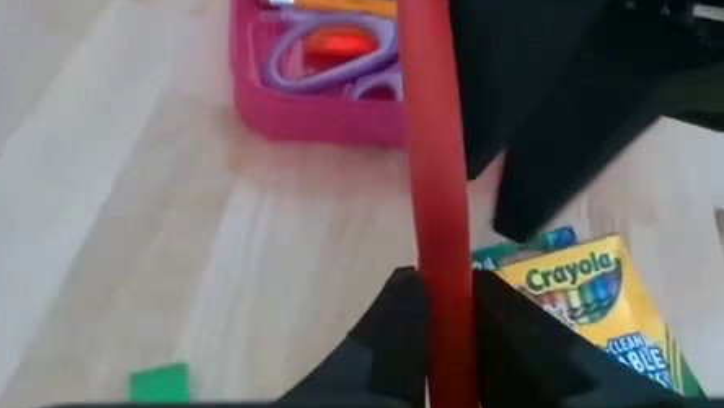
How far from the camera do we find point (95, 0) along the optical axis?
0.936 feet

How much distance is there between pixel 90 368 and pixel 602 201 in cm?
26.5

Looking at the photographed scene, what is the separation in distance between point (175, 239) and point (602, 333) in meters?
0.19

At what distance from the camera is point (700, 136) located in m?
0.35

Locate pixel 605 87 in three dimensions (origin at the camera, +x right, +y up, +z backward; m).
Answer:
(0.064, 0.031, -0.133)

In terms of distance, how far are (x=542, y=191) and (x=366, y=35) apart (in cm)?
19.0

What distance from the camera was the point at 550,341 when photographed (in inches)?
2.82

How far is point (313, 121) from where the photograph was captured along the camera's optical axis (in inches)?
9.87

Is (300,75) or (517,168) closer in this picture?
(517,168)

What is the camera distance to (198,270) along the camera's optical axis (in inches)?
8.82

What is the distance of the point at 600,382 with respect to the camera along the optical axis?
60 millimetres

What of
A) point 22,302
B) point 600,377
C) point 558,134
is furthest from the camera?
point 22,302

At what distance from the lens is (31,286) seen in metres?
0.21

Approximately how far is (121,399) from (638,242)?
0.26 m

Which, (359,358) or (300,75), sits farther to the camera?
(300,75)

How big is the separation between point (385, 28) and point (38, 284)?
8.06 inches

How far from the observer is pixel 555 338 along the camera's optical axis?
0.236 ft

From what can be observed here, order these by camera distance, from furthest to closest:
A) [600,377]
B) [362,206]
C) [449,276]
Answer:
[362,206] > [449,276] > [600,377]

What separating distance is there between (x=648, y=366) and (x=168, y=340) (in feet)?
0.65

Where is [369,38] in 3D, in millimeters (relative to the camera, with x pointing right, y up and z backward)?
(5, 92, -293)

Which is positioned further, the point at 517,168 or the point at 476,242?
the point at 476,242

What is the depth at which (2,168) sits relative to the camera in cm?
22.7

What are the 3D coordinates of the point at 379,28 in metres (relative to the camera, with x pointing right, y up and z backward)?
(0.010, 0.097, -0.293)
